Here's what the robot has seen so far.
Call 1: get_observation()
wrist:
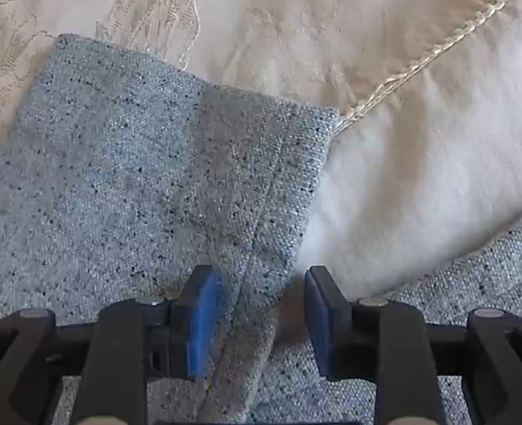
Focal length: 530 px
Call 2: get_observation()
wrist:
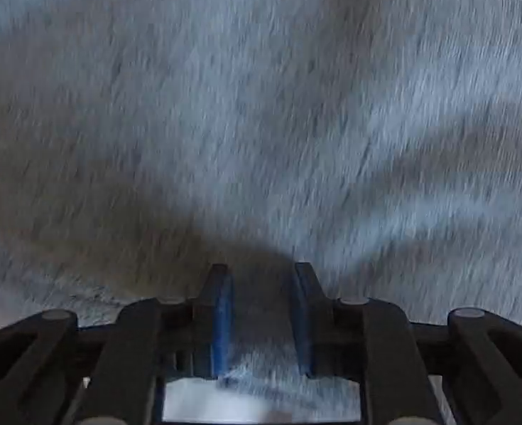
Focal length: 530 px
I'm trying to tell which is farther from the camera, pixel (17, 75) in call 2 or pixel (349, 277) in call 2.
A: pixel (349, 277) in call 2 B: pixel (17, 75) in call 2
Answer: B
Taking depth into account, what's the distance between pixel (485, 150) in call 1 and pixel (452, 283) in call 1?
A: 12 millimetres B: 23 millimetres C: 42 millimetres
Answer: C
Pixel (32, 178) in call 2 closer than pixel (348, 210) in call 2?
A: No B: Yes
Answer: A
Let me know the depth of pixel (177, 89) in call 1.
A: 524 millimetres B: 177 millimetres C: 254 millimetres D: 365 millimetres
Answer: B
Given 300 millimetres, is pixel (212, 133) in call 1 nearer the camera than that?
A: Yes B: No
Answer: A
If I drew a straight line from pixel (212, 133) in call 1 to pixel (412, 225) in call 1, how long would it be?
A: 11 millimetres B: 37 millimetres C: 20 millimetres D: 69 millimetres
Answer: D
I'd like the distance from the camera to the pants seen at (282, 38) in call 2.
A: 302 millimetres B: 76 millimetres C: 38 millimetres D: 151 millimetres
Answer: D
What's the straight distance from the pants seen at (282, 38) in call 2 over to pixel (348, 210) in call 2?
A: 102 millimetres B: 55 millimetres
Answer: B
